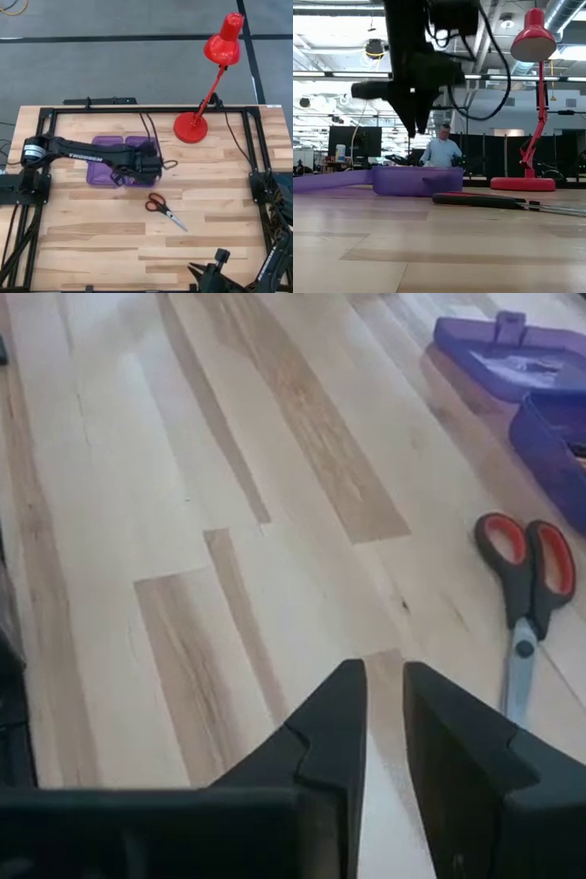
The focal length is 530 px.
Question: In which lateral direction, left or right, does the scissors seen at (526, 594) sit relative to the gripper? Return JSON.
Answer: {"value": "right"}

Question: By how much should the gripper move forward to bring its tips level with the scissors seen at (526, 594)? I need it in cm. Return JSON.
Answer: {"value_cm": 21.7}

